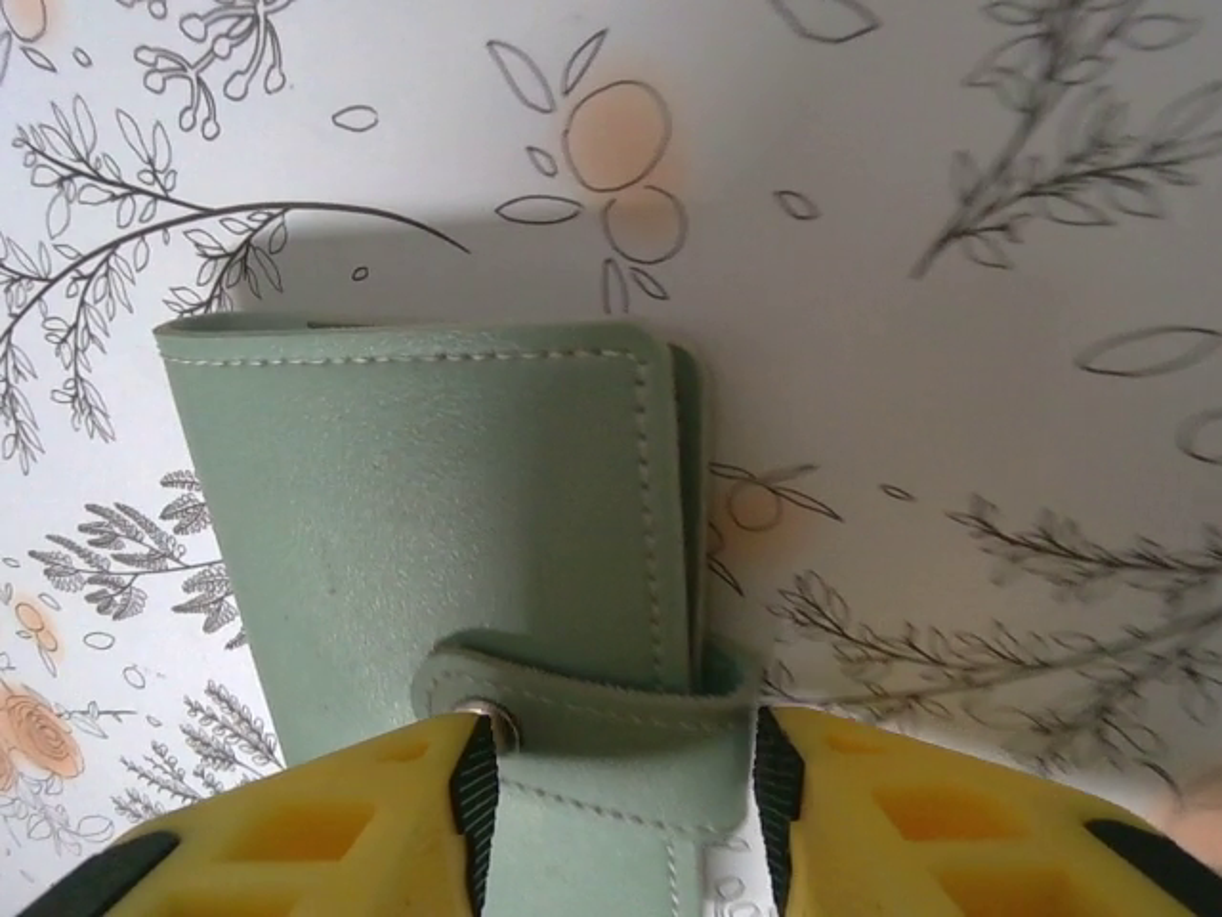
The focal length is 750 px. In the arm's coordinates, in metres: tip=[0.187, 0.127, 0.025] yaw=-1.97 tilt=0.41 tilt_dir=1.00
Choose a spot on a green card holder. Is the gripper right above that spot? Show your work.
Green card holder: pixel (455, 511)
Where the gripper would land: (631, 733)
Offset right in the picture: about -0.024 m
Offset up in the picture: about 0.027 m
Picture right, in the arm's axes = (cos(yaw), sin(yaw)) = (cos(-1.97), sin(-1.97)) = (-0.389, -0.921)
Picture up, in the arm's axes = (-sin(yaw), cos(yaw)) = (0.921, -0.389)
Move = offset right * picture right + offset up * picture up = -0.024 * (-0.389, -0.921) + 0.027 * (0.921, -0.389) = (0.034, 0.012) m
Target = tip + move = (0.187, 0.127) + (0.034, 0.012) = (0.221, 0.139) m
Distance to move = sqrt(0.034^2 + 0.012^2) = 0.036 m
Lined up (within 0.02 m)? 0.036 >= 0.02, so no
